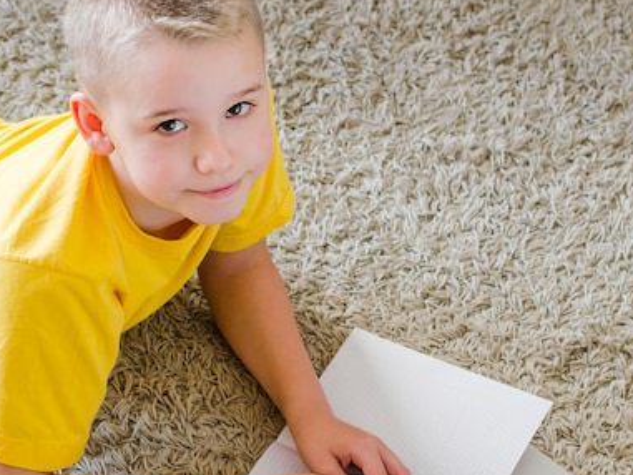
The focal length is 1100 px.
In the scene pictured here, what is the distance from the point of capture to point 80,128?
34.3 inches

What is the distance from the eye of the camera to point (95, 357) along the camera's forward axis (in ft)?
3.02

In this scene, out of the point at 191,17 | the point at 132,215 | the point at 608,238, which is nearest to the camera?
the point at 191,17

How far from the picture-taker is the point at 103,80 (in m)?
0.83

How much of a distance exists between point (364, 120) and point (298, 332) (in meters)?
0.38

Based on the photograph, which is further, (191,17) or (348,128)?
(348,128)

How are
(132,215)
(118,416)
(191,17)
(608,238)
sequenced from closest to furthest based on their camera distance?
(191,17) < (132,215) < (118,416) < (608,238)

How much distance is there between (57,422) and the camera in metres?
0.92

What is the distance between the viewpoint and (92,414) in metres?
0.95

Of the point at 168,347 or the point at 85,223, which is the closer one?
the point at 85,223

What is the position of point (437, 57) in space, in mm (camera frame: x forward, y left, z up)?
(1497, -162, 242)

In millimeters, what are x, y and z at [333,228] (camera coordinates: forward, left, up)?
(1303, -19, 11)

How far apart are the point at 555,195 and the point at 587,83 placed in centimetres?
21

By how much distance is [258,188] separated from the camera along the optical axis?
1078 millimetres

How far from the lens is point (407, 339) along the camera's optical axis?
121 cm

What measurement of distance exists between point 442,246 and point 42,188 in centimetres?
54

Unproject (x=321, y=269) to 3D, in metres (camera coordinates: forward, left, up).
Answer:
(1.27, -0.01, -0.04)

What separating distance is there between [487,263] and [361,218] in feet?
0.52

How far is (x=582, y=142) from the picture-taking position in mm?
1416

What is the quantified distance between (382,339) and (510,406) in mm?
153

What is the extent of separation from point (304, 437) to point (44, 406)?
0.87 feet

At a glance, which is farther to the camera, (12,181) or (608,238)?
(608,238)

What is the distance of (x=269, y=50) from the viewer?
1.48 metres
